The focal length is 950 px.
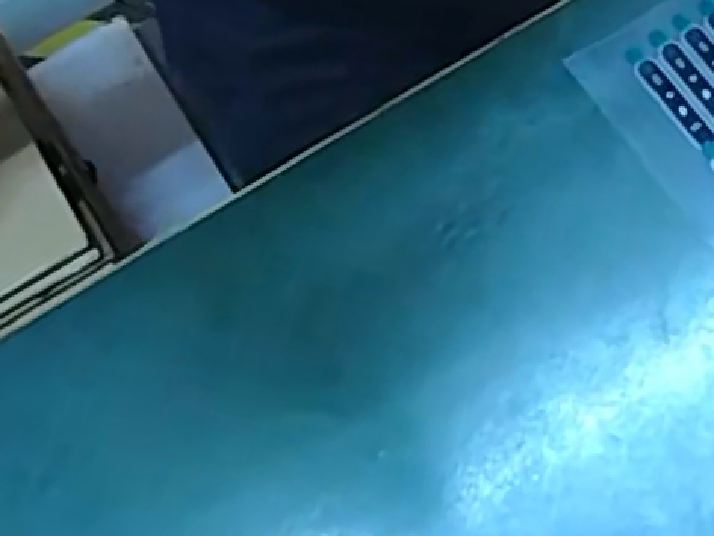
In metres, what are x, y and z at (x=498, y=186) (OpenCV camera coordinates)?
(0.043, -0.024, 0.284)

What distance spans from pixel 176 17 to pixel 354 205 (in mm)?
220

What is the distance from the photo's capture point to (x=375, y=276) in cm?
28.4

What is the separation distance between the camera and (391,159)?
11.24 inches

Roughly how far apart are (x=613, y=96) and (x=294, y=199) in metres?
0.102

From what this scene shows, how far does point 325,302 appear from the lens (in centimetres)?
28.5

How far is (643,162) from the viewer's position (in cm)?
28.4

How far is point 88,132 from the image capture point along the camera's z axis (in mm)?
995

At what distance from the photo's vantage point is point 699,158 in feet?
0.922

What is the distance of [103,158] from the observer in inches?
39.05

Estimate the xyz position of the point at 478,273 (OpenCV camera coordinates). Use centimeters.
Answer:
(3.6, 0.2, 28.0)

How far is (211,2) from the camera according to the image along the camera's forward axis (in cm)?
42.8

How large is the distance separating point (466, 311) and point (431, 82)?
2.80 inches

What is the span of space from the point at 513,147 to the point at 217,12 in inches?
7.64

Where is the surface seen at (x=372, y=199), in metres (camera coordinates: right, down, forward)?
(0.005, -0.021, 0.285)

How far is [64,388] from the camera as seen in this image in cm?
27.9
